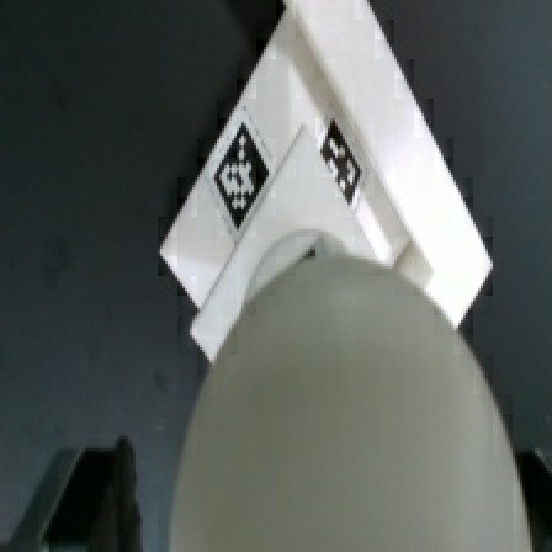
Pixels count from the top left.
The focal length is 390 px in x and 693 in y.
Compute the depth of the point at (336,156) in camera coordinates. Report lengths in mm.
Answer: It's 179 millimeters away.
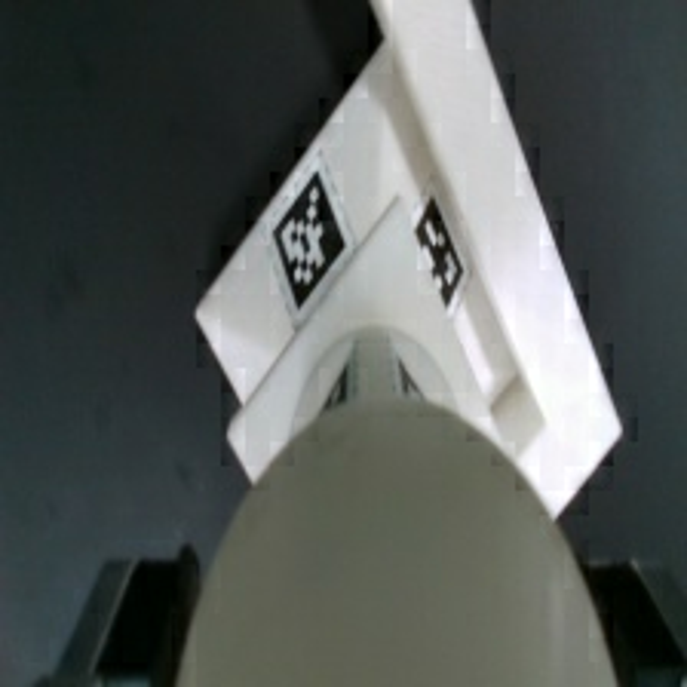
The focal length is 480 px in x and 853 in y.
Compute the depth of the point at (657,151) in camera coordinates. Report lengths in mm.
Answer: It's 184 millimeters away.
